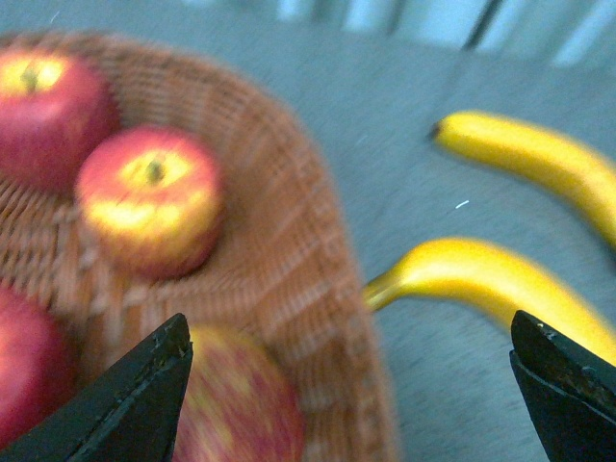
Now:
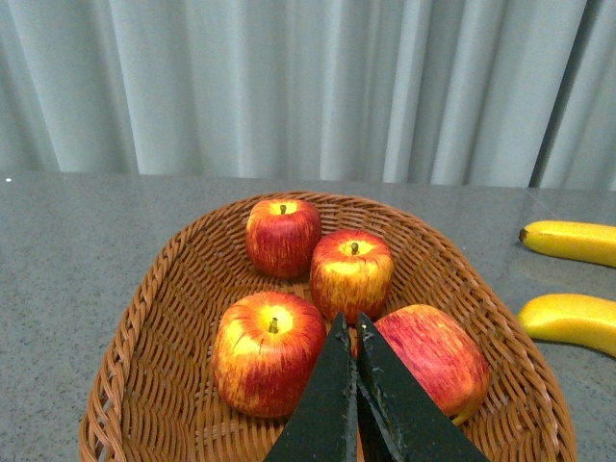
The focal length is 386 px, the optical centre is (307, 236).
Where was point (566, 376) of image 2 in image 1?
[431, 351]
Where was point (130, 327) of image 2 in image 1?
out of view
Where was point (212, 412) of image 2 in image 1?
out of view
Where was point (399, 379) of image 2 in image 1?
on the gripper
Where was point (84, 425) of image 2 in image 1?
out of view
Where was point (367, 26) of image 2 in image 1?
out of view
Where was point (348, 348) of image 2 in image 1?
on the gripper
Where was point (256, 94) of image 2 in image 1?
out of view
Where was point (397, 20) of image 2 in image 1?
out of view
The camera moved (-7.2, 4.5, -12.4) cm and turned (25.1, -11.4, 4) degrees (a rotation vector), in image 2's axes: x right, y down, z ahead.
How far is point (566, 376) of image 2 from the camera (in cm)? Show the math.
Match in image 1: (431, 351)
Lens distortion: small
Corrected for the turn = (431, 351) rotated by (-25.1, 11.4, -4) degrees = (597, 592)
Shift in y = 592 - 376 = 216 px
Pixels from centre = 592 - 236 = 356 px
Depth = (focal length · move down - pixels from centre · move ahead) / shift = (386 · 4.5 - 356 · (-12.4)) / 216 = (1737 - (-4414.4)) / 216 = 6151.4 / 216 = 28.5 cm
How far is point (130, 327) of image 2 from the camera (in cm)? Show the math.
Match in image 1: out of view, so can't triangulate
Estimated depth ≈ 23.3 cm
